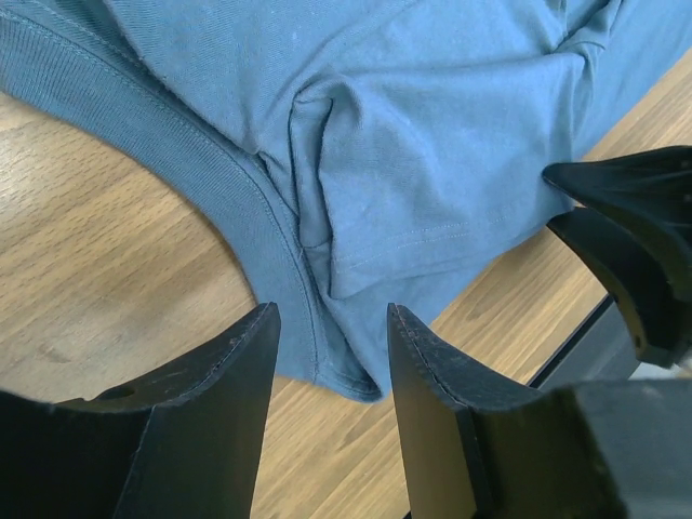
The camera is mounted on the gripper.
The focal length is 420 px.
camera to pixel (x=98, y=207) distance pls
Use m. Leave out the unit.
0.158
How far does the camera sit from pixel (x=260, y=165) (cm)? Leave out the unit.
18.1
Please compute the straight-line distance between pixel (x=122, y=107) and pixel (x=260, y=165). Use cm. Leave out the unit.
5.5
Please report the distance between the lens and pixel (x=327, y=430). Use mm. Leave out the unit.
251
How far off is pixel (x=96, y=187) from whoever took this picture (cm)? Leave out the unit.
15.6
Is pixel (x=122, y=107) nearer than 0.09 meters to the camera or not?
No
